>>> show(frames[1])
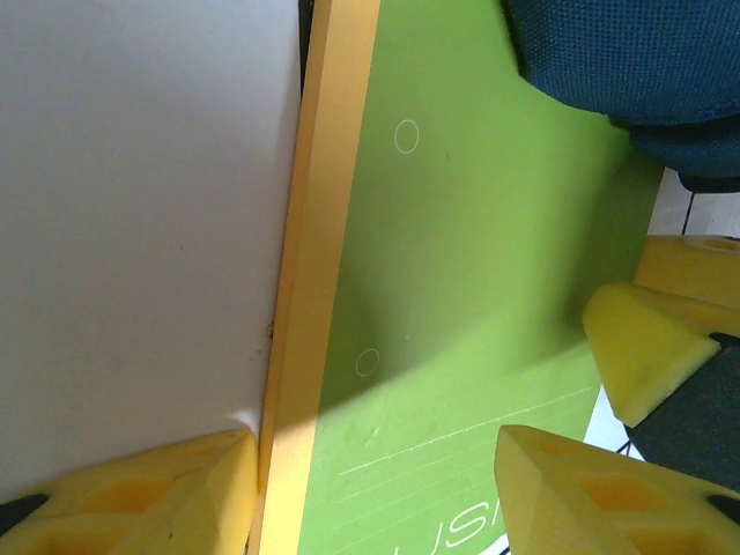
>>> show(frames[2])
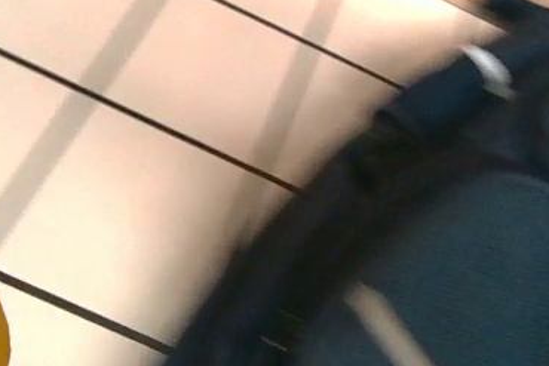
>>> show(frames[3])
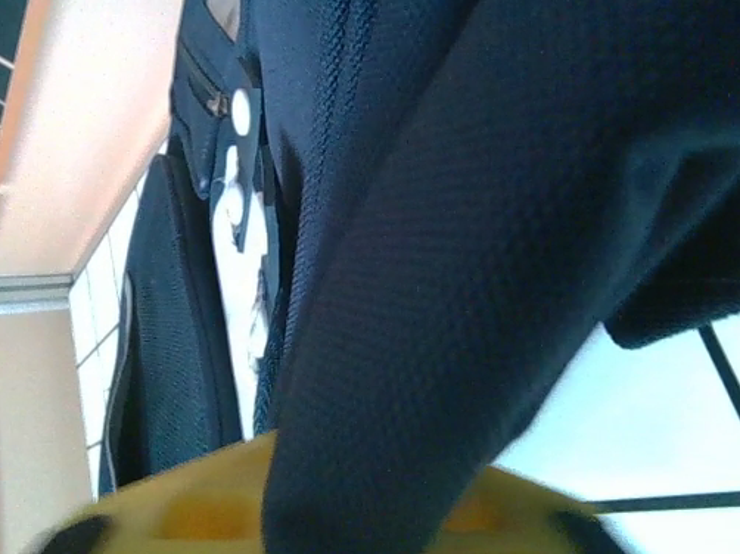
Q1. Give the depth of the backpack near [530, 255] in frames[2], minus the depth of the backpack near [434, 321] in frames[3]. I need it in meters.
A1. 0.178m

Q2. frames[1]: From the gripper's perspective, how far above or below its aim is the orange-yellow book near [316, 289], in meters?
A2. 0.032m up

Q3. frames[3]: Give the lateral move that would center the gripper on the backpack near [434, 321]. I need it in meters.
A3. 0.009m to the right

